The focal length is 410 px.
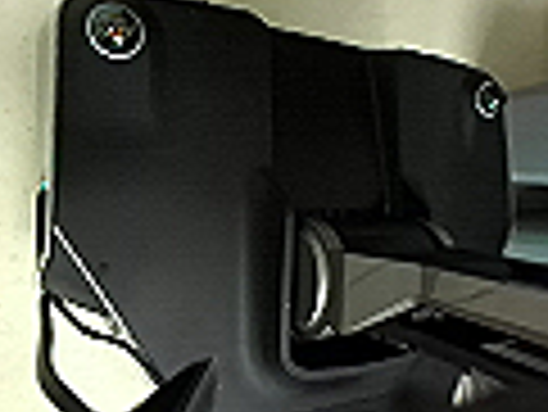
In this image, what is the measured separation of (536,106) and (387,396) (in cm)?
66.8

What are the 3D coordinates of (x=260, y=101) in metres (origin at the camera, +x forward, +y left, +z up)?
(0.470, 0.015, 0.119)

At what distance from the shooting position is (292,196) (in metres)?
0.517

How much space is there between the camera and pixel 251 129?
463mm

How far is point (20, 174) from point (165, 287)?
381mm

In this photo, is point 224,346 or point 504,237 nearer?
point 224,346

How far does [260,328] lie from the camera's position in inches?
17.24

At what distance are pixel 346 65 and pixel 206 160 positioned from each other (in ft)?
0.904

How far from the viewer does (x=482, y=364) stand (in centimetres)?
27.4

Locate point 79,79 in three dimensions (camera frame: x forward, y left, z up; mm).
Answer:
(400, 189, 124)

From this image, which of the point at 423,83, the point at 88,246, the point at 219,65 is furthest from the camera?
the point at 423,83

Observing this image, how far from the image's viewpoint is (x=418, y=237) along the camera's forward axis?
44.9 cm

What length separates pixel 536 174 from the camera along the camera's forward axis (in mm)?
846

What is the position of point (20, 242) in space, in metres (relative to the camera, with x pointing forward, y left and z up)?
(0.639, 0.393, -0.056)

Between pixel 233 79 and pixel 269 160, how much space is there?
0.328 feet

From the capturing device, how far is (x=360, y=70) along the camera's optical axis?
595mm

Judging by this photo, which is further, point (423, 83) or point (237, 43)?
point (423, 83)

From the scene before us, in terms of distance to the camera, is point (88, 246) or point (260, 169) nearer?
point (88, 246)

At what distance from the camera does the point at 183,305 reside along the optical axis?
16.60 inches

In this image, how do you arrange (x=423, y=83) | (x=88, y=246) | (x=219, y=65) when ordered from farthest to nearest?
(x=423, y=83)
(x=219, y=65)
(x=88, y=246)

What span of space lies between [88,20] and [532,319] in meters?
0.443

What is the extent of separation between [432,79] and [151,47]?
0.399 m

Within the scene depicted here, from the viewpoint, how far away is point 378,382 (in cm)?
50.9
